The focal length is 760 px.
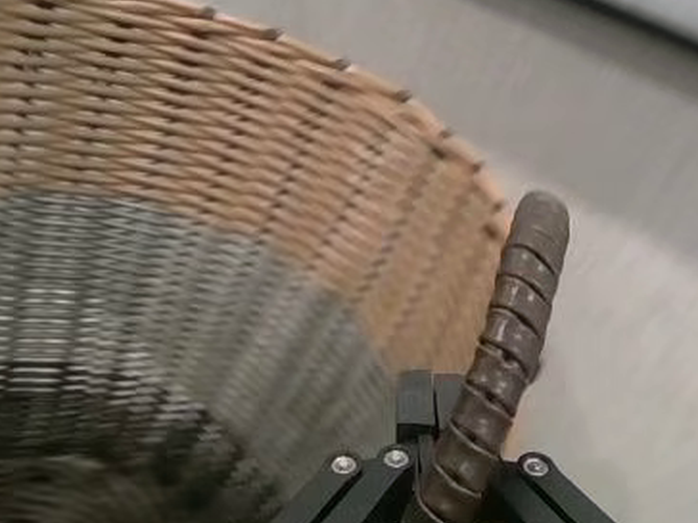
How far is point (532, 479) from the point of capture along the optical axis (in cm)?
13.5

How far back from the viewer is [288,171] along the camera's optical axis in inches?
17.62

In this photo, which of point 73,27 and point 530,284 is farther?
point 73,27

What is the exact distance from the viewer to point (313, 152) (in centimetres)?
44.1

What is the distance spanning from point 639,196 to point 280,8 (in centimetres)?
29.8

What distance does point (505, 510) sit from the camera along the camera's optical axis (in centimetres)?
13.5

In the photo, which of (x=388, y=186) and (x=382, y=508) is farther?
(x=388, y=186)

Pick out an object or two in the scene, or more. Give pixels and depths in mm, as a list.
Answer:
- handle [514, 299]: 143 mm

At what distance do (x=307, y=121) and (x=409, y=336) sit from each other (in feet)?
0.443

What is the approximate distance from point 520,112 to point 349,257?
156 mm

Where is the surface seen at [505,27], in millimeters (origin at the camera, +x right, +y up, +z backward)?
(102, 153, -479)

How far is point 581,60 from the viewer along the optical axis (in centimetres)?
46.0

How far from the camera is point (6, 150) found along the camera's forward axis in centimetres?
38.7

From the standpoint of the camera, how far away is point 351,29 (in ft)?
1.775

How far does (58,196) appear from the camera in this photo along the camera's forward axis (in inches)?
16.60

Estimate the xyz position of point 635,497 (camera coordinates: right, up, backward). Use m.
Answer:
(0.209, -0.171, -0.560)

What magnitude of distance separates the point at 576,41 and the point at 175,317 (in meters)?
0.305

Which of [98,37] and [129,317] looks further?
[129,317]
